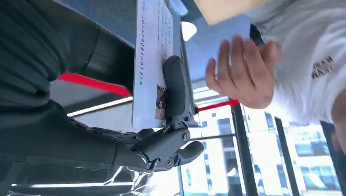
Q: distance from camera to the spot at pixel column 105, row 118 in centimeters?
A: 348.7 cm
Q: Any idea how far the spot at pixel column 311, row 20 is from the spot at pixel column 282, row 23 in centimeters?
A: 11.2 cm
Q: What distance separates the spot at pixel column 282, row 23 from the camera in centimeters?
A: 72.8 cm
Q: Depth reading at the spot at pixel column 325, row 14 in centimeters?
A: 60.9 cm
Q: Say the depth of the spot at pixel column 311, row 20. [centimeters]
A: 63.0 cm
